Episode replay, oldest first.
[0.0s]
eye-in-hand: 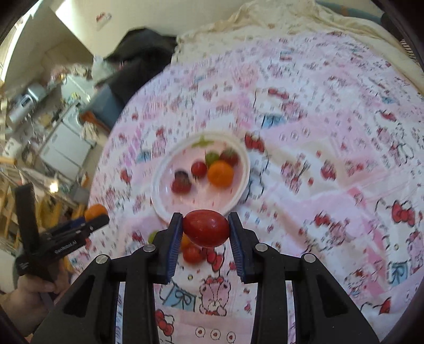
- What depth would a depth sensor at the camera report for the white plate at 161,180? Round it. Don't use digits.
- Thirty-four centimetres
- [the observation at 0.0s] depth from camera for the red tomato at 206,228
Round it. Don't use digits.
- Eleven centimetres
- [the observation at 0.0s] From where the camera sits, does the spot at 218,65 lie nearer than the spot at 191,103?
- No
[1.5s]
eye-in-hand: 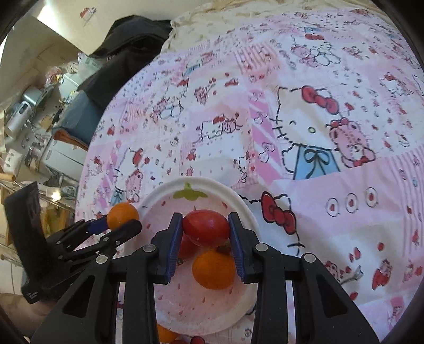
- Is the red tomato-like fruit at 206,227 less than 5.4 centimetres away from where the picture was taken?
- No
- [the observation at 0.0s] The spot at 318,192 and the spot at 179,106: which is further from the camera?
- The spot at 179,106
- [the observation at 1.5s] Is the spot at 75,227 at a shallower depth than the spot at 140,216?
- Yes
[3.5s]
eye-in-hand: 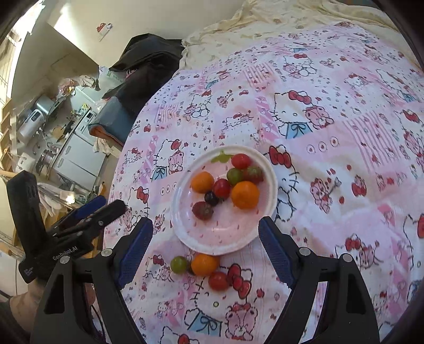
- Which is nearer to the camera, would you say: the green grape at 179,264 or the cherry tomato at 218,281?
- The cherry tomato
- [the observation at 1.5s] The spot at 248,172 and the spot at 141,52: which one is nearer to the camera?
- The spot at 248,172
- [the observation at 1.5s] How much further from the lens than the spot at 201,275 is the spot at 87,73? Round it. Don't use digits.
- Fifty-five centimetres
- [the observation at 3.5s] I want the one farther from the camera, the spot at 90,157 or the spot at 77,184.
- The spot at 90,157
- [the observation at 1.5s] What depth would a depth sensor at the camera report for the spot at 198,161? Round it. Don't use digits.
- Twenty-two centimetres
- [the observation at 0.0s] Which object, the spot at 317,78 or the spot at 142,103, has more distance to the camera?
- The spot at 142,103
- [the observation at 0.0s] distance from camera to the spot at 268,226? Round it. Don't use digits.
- Twenty-one centimetres
